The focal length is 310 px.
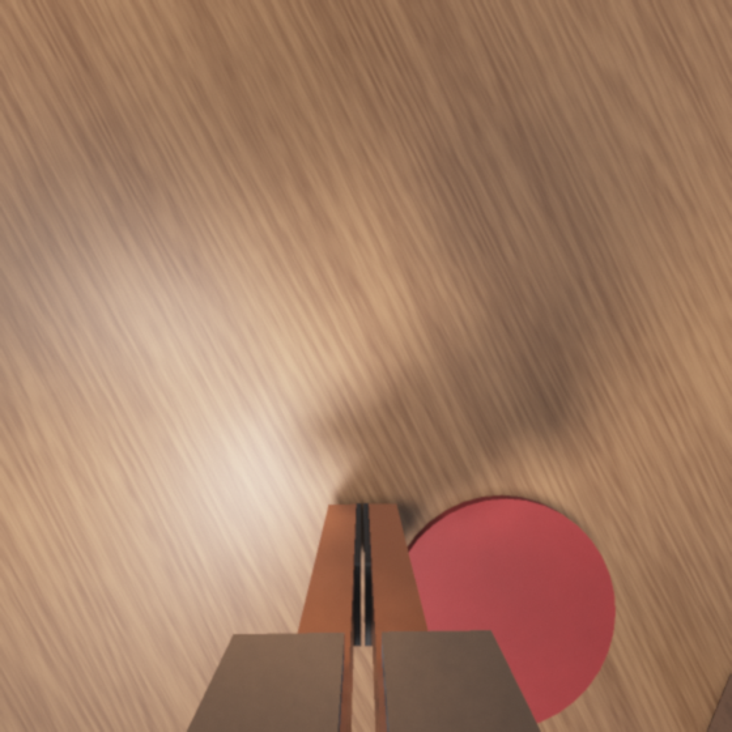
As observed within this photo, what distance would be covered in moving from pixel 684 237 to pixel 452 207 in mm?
103

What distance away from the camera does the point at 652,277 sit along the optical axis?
134mm

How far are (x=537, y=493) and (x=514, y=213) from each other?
0.120 m

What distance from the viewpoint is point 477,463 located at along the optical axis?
131 mm

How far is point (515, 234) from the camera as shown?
132 millimetres

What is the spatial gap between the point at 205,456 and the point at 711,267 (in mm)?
232

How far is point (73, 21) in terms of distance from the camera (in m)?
0.124

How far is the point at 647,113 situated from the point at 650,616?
0.719 feet

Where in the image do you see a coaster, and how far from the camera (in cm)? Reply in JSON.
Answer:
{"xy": [520, 592], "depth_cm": 12.8}

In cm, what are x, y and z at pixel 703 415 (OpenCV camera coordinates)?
(14.8, 2.2, 13.5)

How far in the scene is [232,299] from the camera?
0.415 ft

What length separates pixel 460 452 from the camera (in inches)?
5.15

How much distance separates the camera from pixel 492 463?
131 millimetres

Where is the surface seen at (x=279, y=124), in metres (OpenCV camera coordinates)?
(-0.036, -0.100, 0.127)

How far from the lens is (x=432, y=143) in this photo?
0.426 ft
